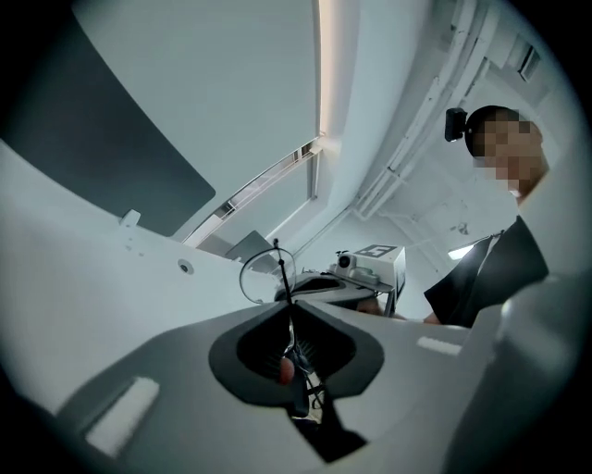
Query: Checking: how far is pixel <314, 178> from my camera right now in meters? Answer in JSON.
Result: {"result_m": 1.374}
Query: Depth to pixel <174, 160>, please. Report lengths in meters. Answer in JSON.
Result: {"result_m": 0.259}
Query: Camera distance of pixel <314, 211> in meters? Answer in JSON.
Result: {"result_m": 1.695}
